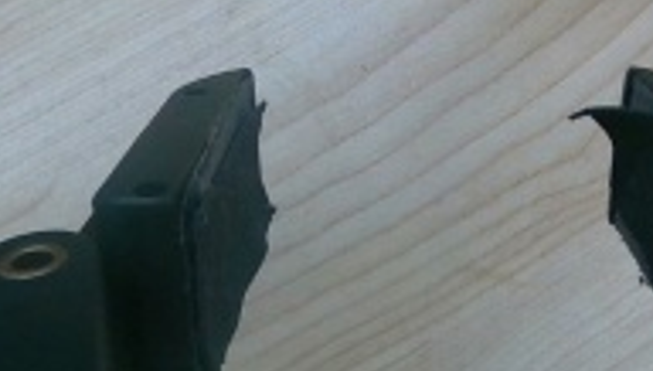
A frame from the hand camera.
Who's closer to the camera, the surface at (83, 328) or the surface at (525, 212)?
the surface at (83, 328)

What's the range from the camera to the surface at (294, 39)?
20.6 cm

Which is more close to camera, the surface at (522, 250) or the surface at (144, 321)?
the surface at (144, 321)

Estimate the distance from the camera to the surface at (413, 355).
18.7 cm

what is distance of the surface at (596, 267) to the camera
18.9 cm

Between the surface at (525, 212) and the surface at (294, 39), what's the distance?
7.9 cm

